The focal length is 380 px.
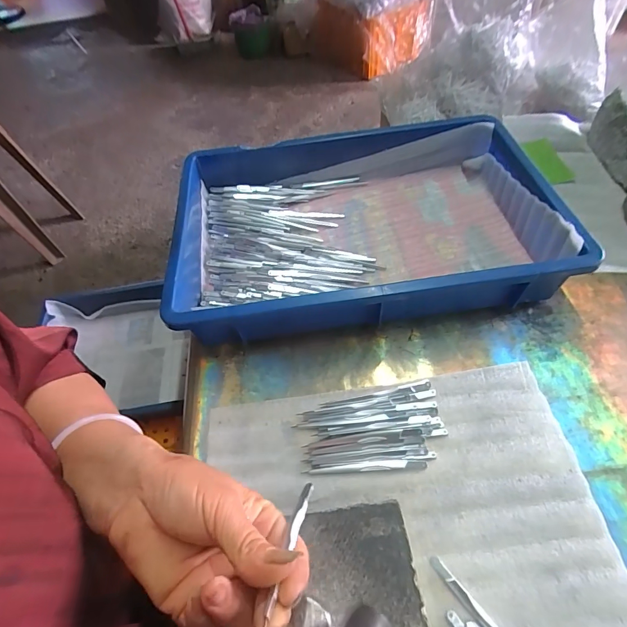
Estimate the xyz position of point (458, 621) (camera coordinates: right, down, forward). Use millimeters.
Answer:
(102, 218, 266)

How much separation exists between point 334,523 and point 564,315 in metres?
0.335

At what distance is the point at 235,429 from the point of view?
1.206 feet

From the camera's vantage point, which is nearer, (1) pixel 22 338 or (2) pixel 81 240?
(1) pixel 22 338

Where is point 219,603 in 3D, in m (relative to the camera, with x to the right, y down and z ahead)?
(-0.044, 0.136, 0.177)

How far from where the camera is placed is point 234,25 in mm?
2326

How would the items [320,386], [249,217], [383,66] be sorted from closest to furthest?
[320,386] → [249,217] → [383,66]

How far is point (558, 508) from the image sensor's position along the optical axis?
0.996ft

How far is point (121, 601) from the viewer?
23.8cm

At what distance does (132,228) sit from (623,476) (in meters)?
1.497

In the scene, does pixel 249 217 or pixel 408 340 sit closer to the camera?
pixel 408 340

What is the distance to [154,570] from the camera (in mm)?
210

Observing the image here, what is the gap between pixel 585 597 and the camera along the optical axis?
0.272 m

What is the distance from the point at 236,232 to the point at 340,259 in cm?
14.6

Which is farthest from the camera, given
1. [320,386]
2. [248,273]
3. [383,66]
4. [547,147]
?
[383,66]

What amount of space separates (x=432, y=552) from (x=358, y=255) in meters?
0.319

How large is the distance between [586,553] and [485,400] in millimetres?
131

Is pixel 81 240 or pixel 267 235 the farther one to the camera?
pixel 81 240

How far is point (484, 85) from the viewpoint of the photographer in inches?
36.71

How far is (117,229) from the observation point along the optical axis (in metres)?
1.444

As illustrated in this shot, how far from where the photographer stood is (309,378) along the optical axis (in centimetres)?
39.4

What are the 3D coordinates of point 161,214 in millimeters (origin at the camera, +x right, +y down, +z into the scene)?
(-566, -368, 1404)

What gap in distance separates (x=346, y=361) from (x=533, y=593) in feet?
0.774
